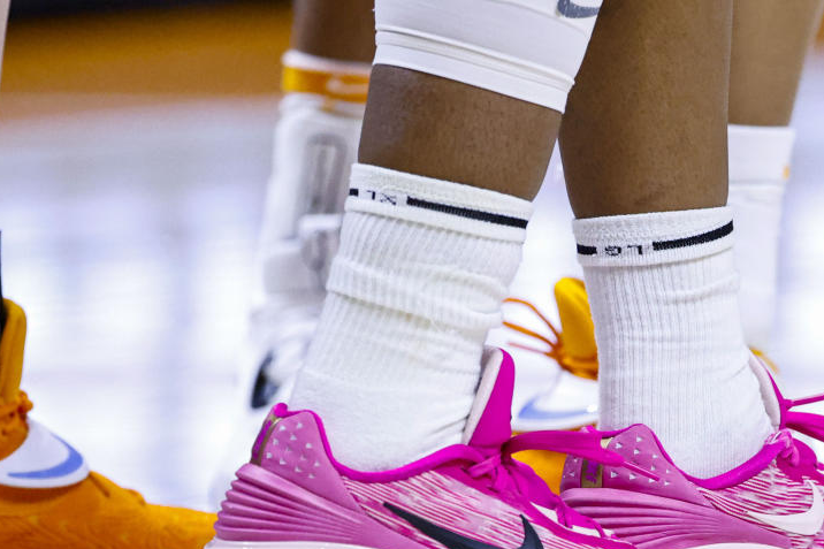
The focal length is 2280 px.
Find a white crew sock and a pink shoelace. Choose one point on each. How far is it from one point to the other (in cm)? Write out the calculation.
White crew sock: pixel (409, 314), depth ≈ 119.9 cm
Pink shoelace: pixel (528, 479), depth ≈ 125.5 cm
Difference in the image plane ≈ 11.0 cm
Depth difference = 125.5 - 119.9 = 5.6 cm
Total distance = sqrt(difference in the image plane^2 + depth difference^2) = sqrt(11.0^2 + 5.6^2) = 12.3 cm
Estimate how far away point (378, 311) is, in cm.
120.3
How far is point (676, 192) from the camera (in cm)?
128.8
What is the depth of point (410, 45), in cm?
119.1
